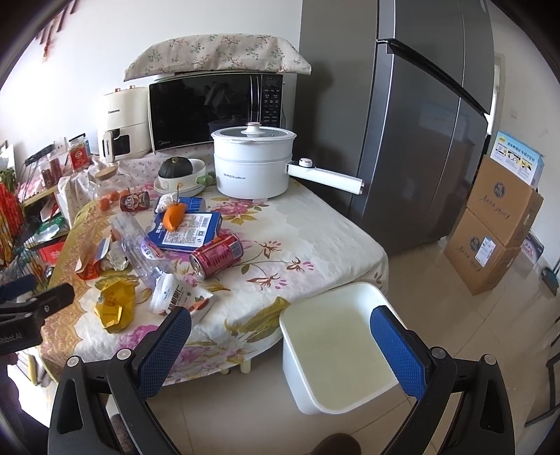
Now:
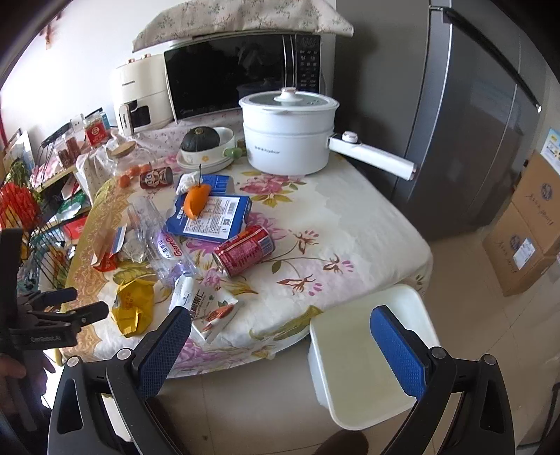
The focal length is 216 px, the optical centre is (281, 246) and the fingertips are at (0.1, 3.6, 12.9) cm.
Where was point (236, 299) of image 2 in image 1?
[211, 293]
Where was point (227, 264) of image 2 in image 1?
[203, 263]
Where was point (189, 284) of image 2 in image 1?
[170, 279]
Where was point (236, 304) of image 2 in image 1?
[211, 298]
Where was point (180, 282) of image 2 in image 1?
[161, 279]
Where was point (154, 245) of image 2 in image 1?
[137, 250]
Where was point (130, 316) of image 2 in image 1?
[113, 313]
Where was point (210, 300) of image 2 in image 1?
[187, 295]
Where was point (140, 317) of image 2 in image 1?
[123, 313]
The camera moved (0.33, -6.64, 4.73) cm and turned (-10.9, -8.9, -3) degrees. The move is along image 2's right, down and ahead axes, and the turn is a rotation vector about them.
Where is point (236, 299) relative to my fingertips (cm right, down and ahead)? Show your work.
Same point in image 1: (211, 293)
Lens distortion: small
Without the rotation = (211, 293) rotated by (10.9, 8.9, 3) degrees = (247, 248)
Disparity in y = 248 - 299 = -51 px
Pixels from centre = 248 - 246 = 2 px
Depth = (focal length * move down - pixels from centre * move ahead) / disparity = (216 * (-6.64) - 2 * 4.73) / (-51) = (-1434.24 - 9.46) / (-51) = -1443.7 / (-51) = 28.3 cm
Right of the camera: about -6.1 cm
Down from the camera: about 7.2 cm
Offset = (right, down, depth) - fingertips = (-6.1, 7.2, 28.3) - (0.1, 3.6, 12.9) = (-6.2, 3.6, 15.4) cm
Would closing now pinch that exact spot? no
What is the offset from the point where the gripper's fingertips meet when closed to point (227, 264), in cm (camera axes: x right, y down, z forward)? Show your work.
Same point in image 1: (203, 263)
Lens distortion: small
Without the rotation = (203, 263) rotated by (10.9, 8.9, 3) degrees = (239, 219)
Disparity in y = 219 - 264 = -45 px
Pixels from centre = 219 - 246 = -27 px
Depth = (focal length * move down - pixels from centre * move ahead) / disparity = (216 * (-6.64) - (-27) * 4.73) / (-45) = (-1434.24 - (-127.71)) / (-45) = -1306.53 / (-45) = 29.0 cm
Right of the camera: about -7.4 cm
Down from the camera: about 2.4 cm
Offset = (right, down, depth) - fingertips = (-7.4, 2.4, 29.0) - (0.1, 3.6, 12.9) = (-7.5, -1.2, 16.1) cm
Would closing now pinch that exact spot? no
